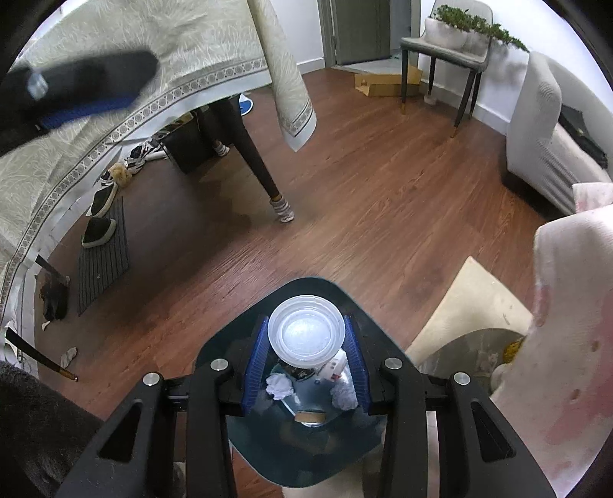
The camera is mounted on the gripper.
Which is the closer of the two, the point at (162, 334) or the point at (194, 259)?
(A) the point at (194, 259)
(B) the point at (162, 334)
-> (B)
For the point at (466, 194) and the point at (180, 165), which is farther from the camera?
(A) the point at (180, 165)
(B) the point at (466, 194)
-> (A)
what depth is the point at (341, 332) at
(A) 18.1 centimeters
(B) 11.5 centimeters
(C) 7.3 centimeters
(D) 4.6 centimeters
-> (B)
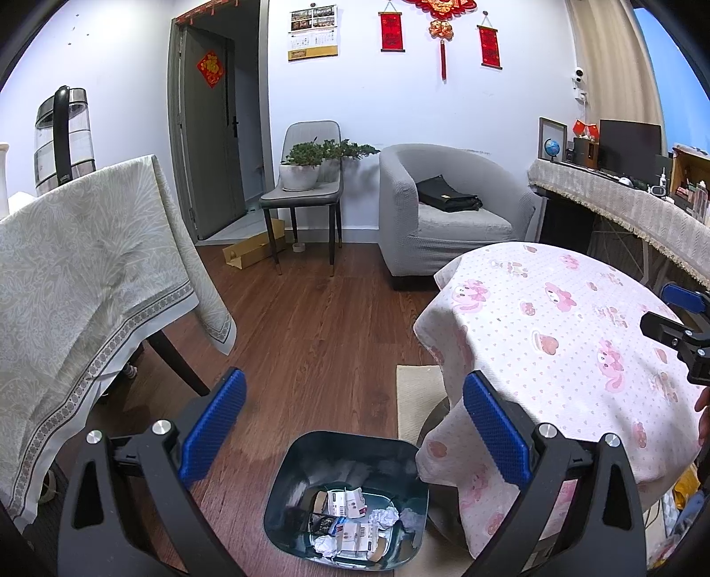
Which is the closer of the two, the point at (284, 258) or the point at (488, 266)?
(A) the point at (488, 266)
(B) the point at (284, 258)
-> (A)
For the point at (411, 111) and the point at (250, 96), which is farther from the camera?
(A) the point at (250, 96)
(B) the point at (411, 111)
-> (A)
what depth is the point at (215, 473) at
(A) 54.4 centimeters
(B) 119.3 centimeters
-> (A)
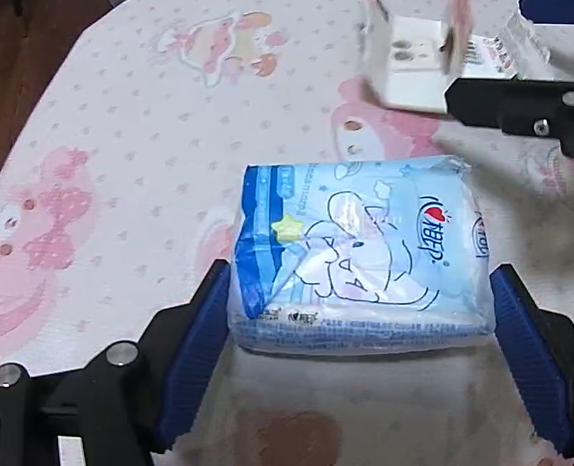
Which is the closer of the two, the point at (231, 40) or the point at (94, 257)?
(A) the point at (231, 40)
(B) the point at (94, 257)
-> (B)
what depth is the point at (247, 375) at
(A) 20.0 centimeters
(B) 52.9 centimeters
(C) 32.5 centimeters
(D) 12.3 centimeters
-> (D)
